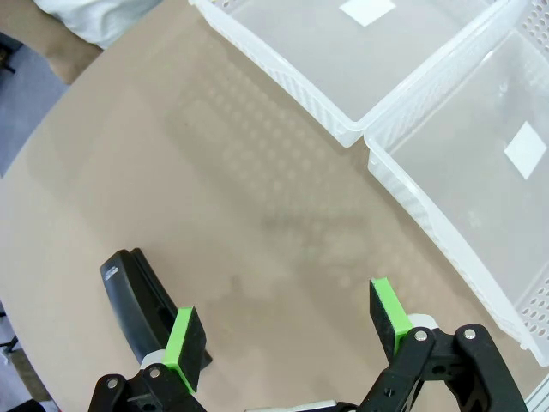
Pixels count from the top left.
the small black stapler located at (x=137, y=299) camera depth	21 cm.
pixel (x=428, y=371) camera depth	9 cm.
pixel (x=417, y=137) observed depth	24 cm.
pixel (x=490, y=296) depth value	15 cm.
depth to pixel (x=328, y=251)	24 cm.
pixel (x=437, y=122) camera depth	24 cm.
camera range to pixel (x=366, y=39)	25 cm.
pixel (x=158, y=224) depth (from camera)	26 cm.
